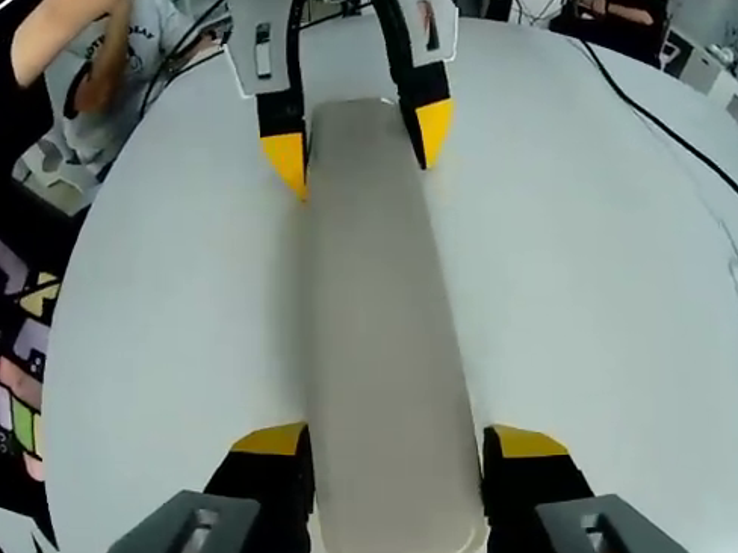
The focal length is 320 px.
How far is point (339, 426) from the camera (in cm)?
9.1
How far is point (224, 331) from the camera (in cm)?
13.8
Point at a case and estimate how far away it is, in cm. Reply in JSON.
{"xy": [375, 316], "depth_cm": 10.8}
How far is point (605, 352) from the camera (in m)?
0.137
